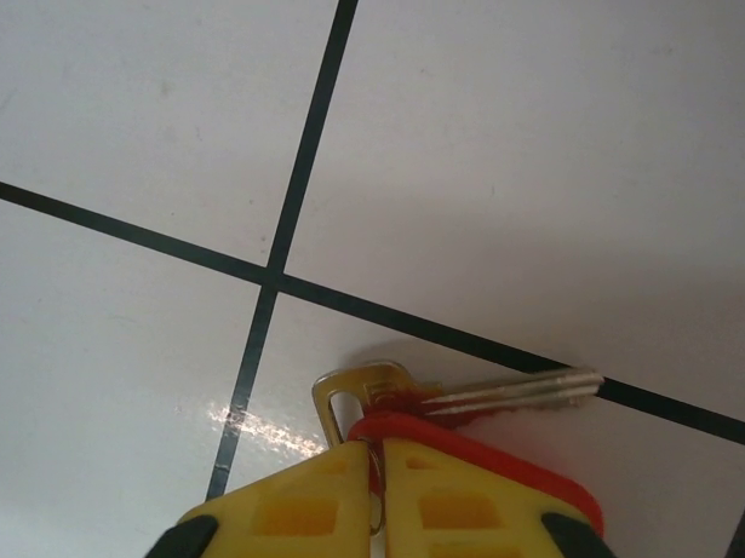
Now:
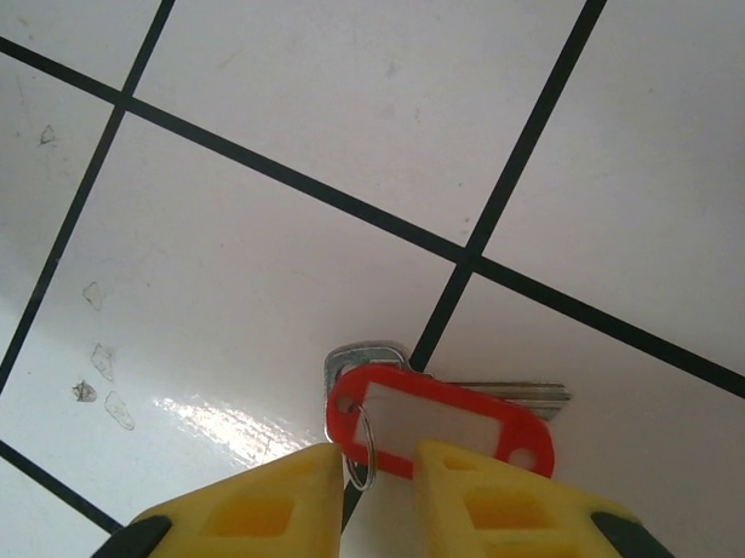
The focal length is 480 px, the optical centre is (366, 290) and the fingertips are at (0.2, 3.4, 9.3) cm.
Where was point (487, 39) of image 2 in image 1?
[252, 40]
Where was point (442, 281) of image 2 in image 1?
[250, 307]
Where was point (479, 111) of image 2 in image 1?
[256, 119]
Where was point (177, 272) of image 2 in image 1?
[2, 334]
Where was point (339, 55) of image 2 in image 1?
[112, 79]
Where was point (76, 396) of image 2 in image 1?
out of view
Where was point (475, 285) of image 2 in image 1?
[282, 305]
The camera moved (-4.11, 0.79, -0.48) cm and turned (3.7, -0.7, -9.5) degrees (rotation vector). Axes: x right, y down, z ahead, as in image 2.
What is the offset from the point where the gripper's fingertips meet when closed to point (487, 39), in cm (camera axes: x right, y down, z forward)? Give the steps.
Same point in image 1: (252, 40)
Lens distortion: small
Corrected for the turn = (252, 40) rotated by (-3.7, 0.7, 9.5) degrees = (300, 64)
Disparity in x = 300 − 487 = -187 px
Pixels from centre = 300 − 366 = -66 px
Depth = (focal length × move right − pixels from centre × move ahead) / disparity = (480 × (-4.11) − (-66) × (-0.48)) / (-187) = (-1972.8 − 31.68) / (-187) = -2004.48 / (-187) = 10.7 cm
Right of the camera = (x − centre x) × depth / focal length = (487 − 366) × 10.7 / 480 = 2.7 cm
Down from the camera = (y − centre y) × depth / focal length = (39 − 290) × 10.7 / 480 = -5.6 cm
Offset = (right, down, depth) − fingertips = (2.7, -5.6, 10.7) − (0.2, 3.4, 9.3) = (2.5, -9.0, 1.4) cm
Would the fingertips close on that exact spot? no
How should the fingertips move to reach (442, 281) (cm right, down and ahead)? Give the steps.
Same point in image 1: (250, 307)
Lens distortion: small
Corrected for the turn = (250, 307) rotated by (-3.7, 0.7, 9.5) degrees = (252, 319)
Disparity in x = 252 − 442 = -190 px
Pixels from centre = 252 − 366 = -114 px
Depth = (focal length × move right − pixels from centre × move ahead) / disparity = (480 × (-4.11) − (-114) × (-0.48)) / (-190) = (-1972.8 − 54.72) / (-190) = -2027.52 / (-190) = 10.7 cm
Right of the camera = (x − centre x) × depth / focal length = (442 − 366) × 10.7 / 480 = 1.7 cm
Down from the camera = (y − centre y) × depth / focal length = (281 − 290) × 10.7 / 480 = -0.2 cm
Offset = (right, down, depth) − fingertips = (1.7, -0.2, 10.7) − (0.2, 3.4, 9.3) = (1.5, -3.6, 1.4) cm
Would the fingertips close on that exact spot? no
